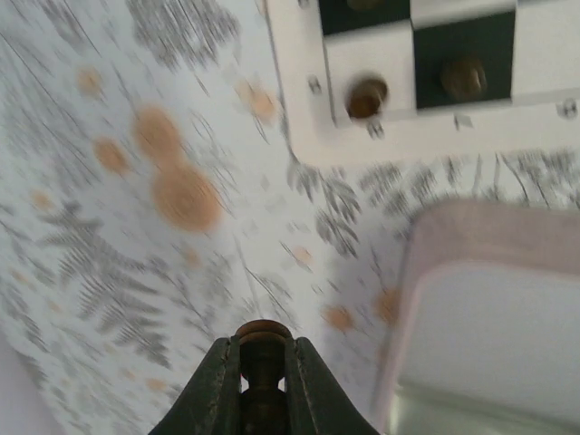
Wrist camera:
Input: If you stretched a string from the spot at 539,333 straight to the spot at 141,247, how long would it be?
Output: Somewhere around 24.2 centimeters.
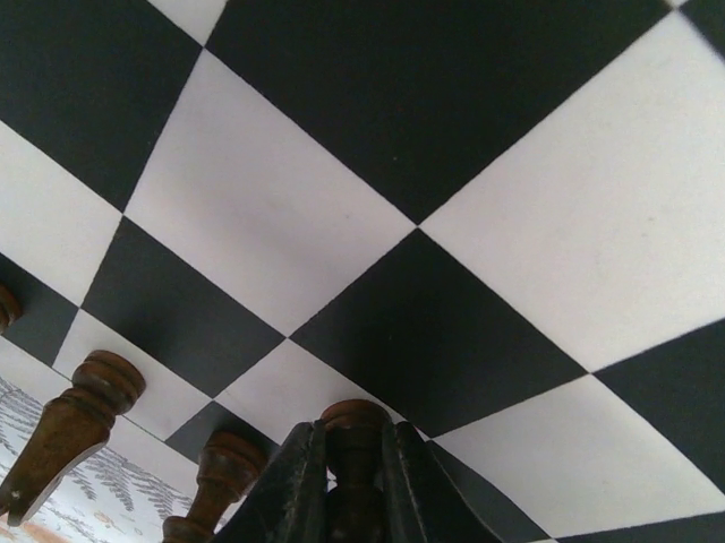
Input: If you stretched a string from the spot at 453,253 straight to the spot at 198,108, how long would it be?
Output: Somewhere around 4.2 centimeters.
